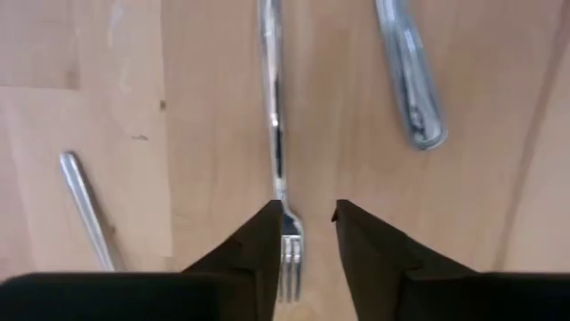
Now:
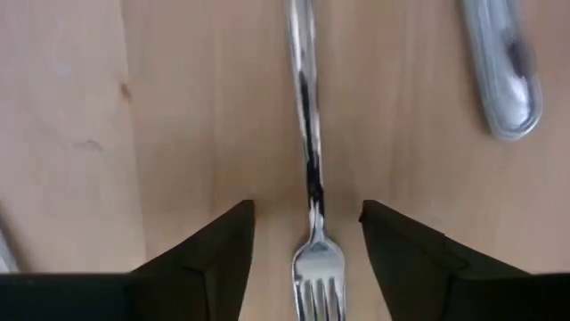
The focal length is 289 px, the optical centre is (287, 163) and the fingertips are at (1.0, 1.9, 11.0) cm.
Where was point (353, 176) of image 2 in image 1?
[309, 167]
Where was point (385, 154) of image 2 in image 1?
[333, 154]
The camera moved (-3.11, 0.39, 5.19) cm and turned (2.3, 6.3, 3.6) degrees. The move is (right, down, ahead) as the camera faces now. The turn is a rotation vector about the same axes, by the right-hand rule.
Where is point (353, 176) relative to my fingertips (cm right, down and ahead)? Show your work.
Same point in image 1: (309, 167)
Lens distortion: small
With the camera's turn undone = (309, 167) rotated by (-2.3, -6.3, -3.6) degrees = (278, 178)
Disparity in x = 278 − 353 = -75 px
Pixels from centre = 278 − 287 = -9 px
Depth = (focal length × move right − pixels from centre × move ahead) ÷ disparity = (289 × (-3.11) − (-9) × 5.19) ÷ (-75) = (-898.79 − (-46.71)) ÷ (-75) = -852.08 ÷ (-75) = 11.4 cm
Right of the camera = (x − centre x) × depth ÷ focal length = (353 − 287) × 11.4 ÷ 289 = 2.6 cm
Down from the camera = (y − centre y) × depth ÷ focal length = (176 − 163) × 11.4 ÷ 289 = 0.5 cm
Offset = (right, down, depth) − fingertips = (2.6, 0.5, 11.4) − (1.0, 1.9, 11.0) = (1.6, -1.4, 0.4) cm
Is that point where the fingertips would close? maybe
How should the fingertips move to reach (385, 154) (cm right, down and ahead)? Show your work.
Same point in image 1: (333, 154)
Lens distortion: small
With the camera's turn undone = (333, 154) rotated by (-2.3, -6.3, -3.6) degrees = (301, 164)
Disparity in x = 301 − 385 = -84 px
Pixels from centre = 301 − 287 = 14 px
Depth = (focal length × move right − pixels from centre × move ahead) ÷ disparity = (289 × (-3.11) − 14 × 5.19) ÷ (-84) = (-898.79 − 72.66) ÷ (-84) = -971.45 ÷ (-84) = 11.6 cm
Right of the camera = (x − centre x) × depth ÷ focal length = (385 − 287) × 11.6 ÷ 289 = 3.9 cm
Down from the camera = (y − centre y) × depth ÷ focal length = (154 − 163) × 11.6 ÷ 289 = -0.4 cm
Offset = (right, down, depth) − fingertips = (3.9, -0.4, 11.6) − (1.0, 1.9, 11.0) = (2.9, -2.3, 0.6) cm
Is that point where the fingertips would close? no
